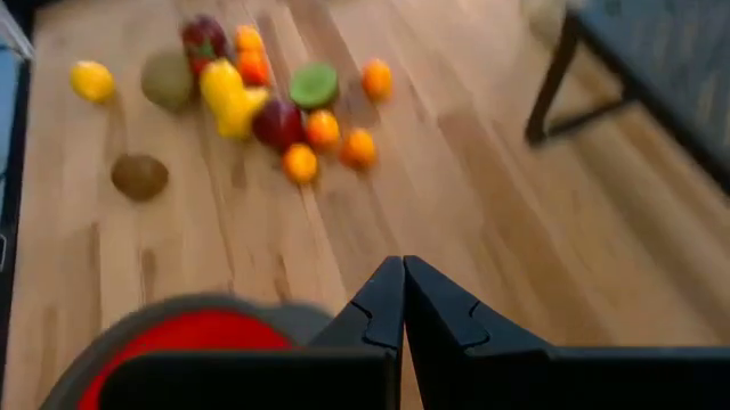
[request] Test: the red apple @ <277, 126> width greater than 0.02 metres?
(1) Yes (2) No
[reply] 1
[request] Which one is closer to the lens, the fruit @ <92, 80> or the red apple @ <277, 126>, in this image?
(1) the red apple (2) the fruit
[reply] 1
